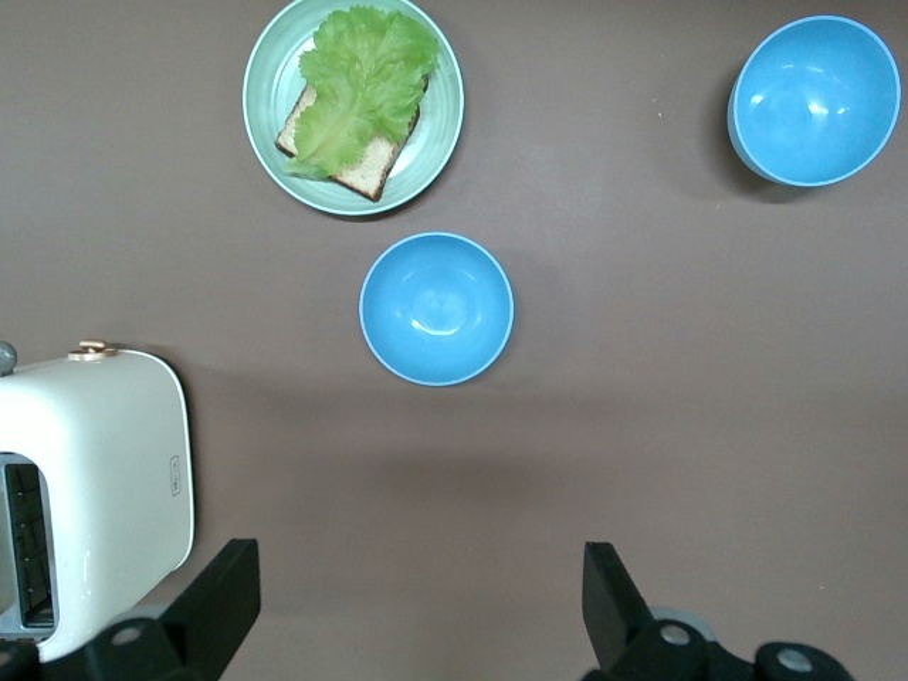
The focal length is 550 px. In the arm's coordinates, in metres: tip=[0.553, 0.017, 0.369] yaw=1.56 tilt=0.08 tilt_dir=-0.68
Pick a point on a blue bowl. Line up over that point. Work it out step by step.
Blue bowl: pixel (436, 298)
Going straight down, the gripper lands at: (465, 357)
Offset right in the picture ≈ -0.027 m
Offset up in the picture ≈ 0.054 m
Picture right, in the arm's axes = (cos(yaw), sin(yaw)) = (cos(1.56), sin(1.56)) = (0.011, 1.000)
Picture up, in the arm's axes = (-sin(yaw), cos(yaw)) = (-1.000, 0.011)
Move = offset right · picture right + offset up · picture up = -0.027 · (0.011, 1.000) + 0.054 · (-1.000, 0.011) = (-0.054, -0.026) m
Target = tip + move = (0.553, 0.017) + (-0.054, -0.026) = (0.499, -0.009) m
Distance to move = √((-0.054)² + (-0.026)²) = 0.060 m
Lined up before the move (within 0.02 m)? 0.060 ≥ 0.02, so no
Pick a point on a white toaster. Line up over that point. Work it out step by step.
White toaster: pixel (95, 467)
Going straight down, the gripper lands at: (465, 357)
Offset right in the picture ≈ -0.279 m
Offset up in the picture ≈ -0.062 m
Picture right, in the arm's axes = (cos(yaw), sin(yaw)) = (cos(1.56), sin(1.56)) = (0.011, 1.000)
Picture up, in the arm's axes = (-sin(yaw), cos(yaw)) = (-1.000, 0.011)
Move = offset right · picture right + offset up · picture up = -0.279 · (0.011, 1.000) + (-0.062) · (-1.000, 0.011) = (0.059, -0.280) m
Target = tip + move = (0.553, 0.017) + (0.059, -0.280) = (0.612, -0.263) m
Distance to move = √(0.059² + (-0.280)²) = 0.286 m
Lined up before the move (within 0.02 m)? 0.286 ≥ 0.02, so no
